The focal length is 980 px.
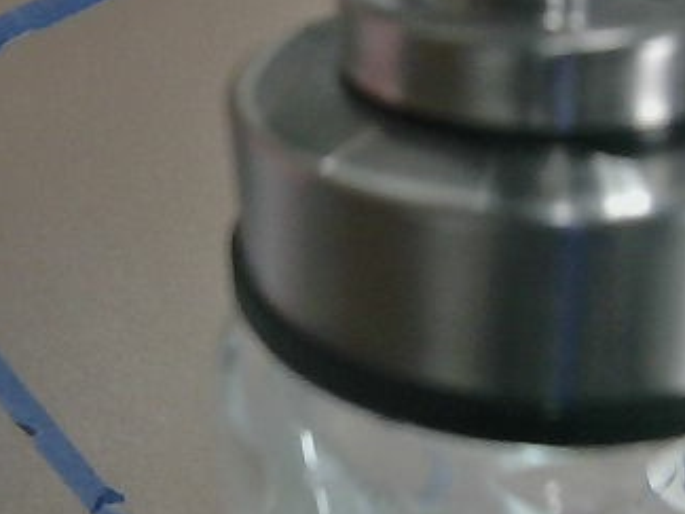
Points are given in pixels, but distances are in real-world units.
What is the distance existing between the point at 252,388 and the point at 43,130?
10.9 centimetres

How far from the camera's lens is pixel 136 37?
378 mm

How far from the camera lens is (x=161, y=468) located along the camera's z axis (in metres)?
0.312

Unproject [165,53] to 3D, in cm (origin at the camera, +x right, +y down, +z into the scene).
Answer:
(-6.9, -7.9, 39.0)

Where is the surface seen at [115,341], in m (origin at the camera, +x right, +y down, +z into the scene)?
(-0.071, 0.027, 0.316)

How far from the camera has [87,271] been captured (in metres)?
0.317

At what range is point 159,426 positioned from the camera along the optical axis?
318 mm

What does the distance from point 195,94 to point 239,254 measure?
0.070 meters

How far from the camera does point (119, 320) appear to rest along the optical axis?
0.320 m

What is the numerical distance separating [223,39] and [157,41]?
0.043 m

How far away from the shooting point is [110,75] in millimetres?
359

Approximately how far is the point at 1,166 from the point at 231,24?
0.511 feet

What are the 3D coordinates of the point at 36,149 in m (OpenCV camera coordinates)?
(-0.096, -0.034, 0.319)

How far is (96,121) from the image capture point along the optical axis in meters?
0.345

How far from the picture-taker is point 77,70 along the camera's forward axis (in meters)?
0.347

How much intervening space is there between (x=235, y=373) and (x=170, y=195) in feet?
0.225

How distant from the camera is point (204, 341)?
13.67 inches

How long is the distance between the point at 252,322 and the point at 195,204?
0.051 meters
